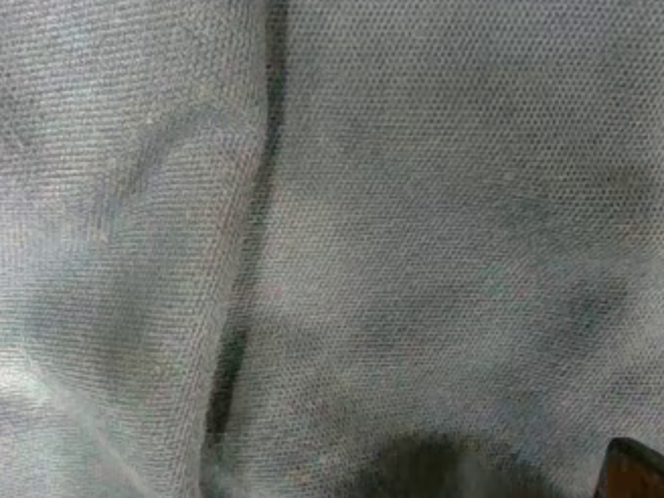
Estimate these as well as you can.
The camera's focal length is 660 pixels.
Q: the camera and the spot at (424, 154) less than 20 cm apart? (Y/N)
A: Y
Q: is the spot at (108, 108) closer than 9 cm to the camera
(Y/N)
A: N
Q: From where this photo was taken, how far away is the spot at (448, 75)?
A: 11.8 cm
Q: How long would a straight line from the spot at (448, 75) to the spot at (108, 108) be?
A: 6.1 cm
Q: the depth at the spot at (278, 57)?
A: 11.4 cm
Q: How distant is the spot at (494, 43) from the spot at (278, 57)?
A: 3.8 cm
